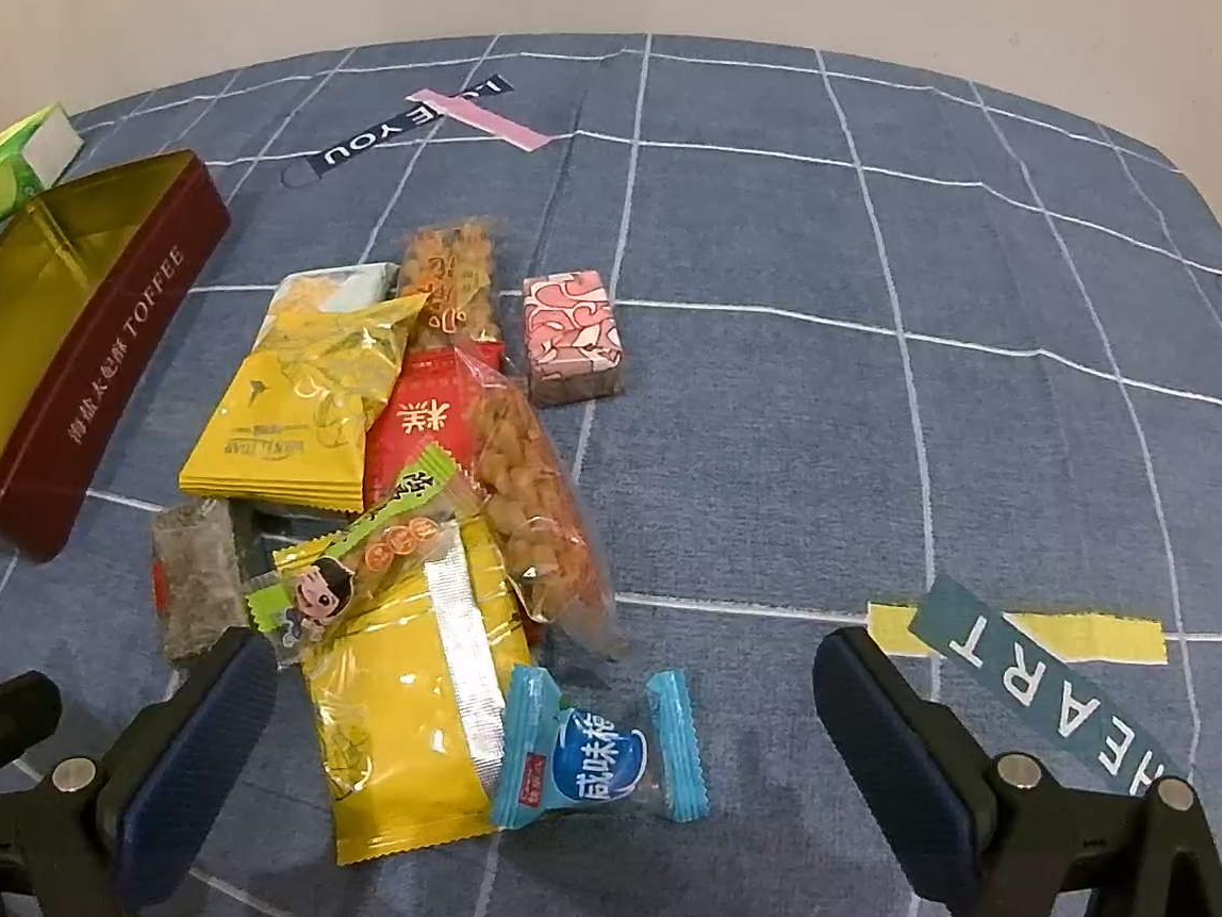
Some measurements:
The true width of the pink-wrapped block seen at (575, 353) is 1.3 in.
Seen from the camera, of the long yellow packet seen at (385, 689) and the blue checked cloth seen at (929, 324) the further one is the blue checked cloth.
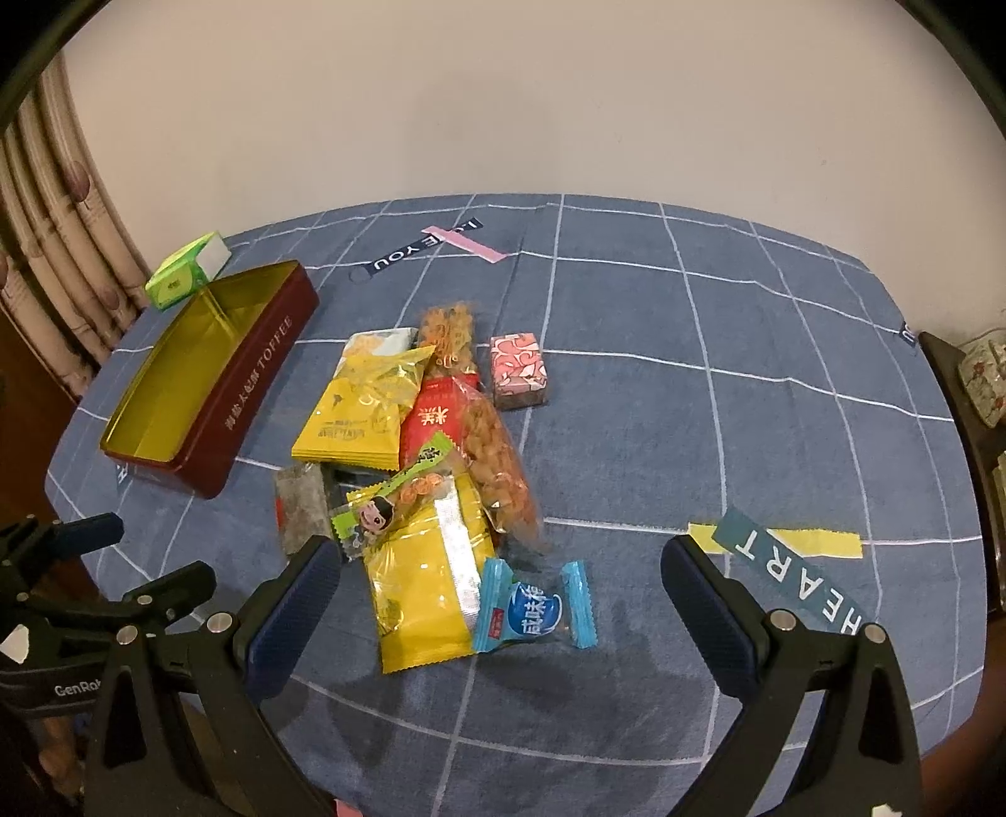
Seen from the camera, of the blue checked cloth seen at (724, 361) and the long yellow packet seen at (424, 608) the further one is the blue checked cloth.
